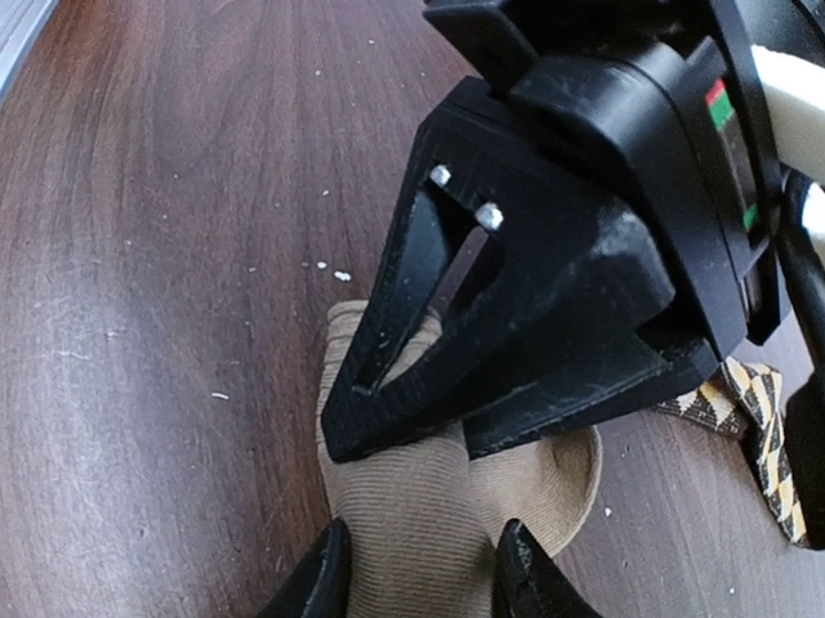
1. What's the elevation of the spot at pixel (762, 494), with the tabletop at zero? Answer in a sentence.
Relative to the tabletop, the height of the spot at pixel (762, 494) is 0.000 metres.
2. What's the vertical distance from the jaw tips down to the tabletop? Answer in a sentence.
The tool tip's height over the tabletop is 0.015 metres.
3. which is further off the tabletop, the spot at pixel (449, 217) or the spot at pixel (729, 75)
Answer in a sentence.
Of the spot at pixel (449, 217) and the spot at pixel (729, 75), the spot at pixel (729, 75) is higher.
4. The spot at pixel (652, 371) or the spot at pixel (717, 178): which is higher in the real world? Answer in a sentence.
Of the spot at pixel (652, 371) and the spot at pixel (717, 178), the spot at pixel (717, 178) is higher.
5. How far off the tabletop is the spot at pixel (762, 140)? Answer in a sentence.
Relative to the tabletop, the height of the spot at pixel (762, 140) is 0.105 metres.
